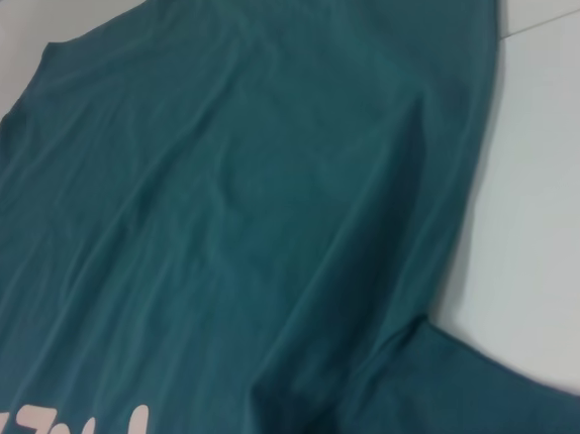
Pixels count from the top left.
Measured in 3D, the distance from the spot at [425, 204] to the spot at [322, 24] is eight inches.
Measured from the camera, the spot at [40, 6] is thirty-six inches away.
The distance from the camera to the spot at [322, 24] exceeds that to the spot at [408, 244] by seven inches.
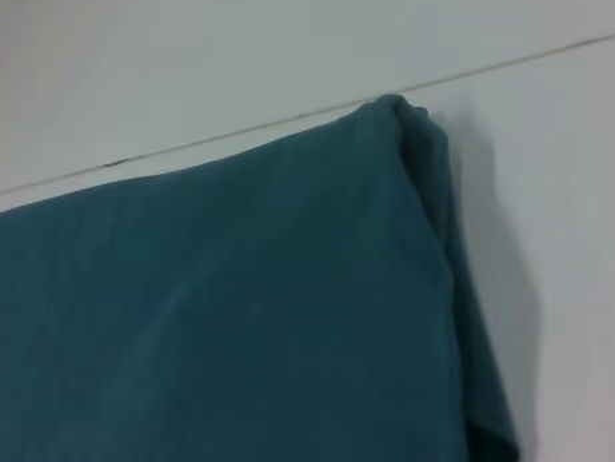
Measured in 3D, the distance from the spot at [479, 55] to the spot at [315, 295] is six inches.
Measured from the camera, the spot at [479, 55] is fifteen inches away.
